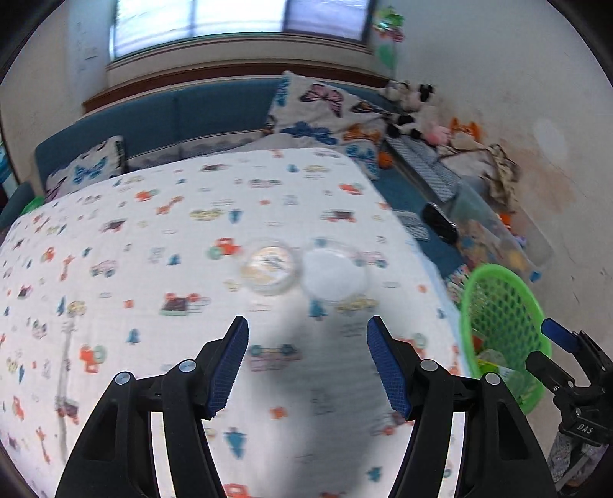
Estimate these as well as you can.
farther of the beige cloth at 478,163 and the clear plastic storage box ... The beige cloth
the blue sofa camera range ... 32.4 inches
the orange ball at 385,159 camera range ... 42.5 inches
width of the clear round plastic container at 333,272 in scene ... 3.3 inches
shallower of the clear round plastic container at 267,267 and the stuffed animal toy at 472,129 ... The clear round plastic container
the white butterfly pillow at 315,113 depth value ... 36.1 inches
